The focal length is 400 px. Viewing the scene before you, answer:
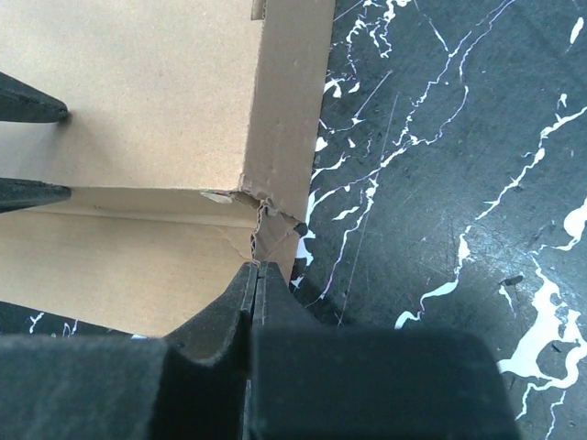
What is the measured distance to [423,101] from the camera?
0.564 ft

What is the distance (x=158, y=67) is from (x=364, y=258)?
112 millimetres

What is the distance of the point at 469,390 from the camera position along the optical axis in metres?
0.031

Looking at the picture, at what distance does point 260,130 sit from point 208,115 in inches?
0.72

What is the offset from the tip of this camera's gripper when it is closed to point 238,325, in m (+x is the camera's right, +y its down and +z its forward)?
(0.002, 0.003, -0.065)

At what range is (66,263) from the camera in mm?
221

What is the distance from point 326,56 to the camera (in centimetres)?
19.0

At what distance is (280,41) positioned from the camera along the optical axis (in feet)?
0.479

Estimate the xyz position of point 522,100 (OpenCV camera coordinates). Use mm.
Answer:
(89, -47, 157)

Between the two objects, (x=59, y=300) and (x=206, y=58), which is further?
(x=59, y=300)

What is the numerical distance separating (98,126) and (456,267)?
0.495 ft

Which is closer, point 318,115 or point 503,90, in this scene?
point 503,90

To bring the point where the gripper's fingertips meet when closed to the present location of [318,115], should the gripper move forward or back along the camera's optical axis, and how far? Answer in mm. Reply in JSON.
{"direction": "forward", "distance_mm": 38}

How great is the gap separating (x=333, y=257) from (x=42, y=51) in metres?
0.163

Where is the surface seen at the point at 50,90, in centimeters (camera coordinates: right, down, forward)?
(-10.8, -5.8, 17.2)

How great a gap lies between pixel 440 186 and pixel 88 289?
0.186 metres

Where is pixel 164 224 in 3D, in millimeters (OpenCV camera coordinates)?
(-66, 2, 201)

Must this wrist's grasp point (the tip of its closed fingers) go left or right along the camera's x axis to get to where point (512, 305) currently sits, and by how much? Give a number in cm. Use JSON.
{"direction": "right", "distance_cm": 9.2}

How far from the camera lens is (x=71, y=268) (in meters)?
0.219

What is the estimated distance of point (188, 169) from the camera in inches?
5.33

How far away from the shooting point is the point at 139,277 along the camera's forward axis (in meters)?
0.201

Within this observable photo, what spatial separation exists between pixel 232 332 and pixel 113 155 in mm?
102

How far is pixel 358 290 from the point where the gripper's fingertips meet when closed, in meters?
0.046

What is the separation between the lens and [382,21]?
186 millimetres

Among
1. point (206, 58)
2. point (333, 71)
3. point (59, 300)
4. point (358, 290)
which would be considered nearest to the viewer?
point (206, 58)

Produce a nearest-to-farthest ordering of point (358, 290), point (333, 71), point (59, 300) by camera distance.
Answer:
point (358, 290), point (333, 71), point (59, 300)
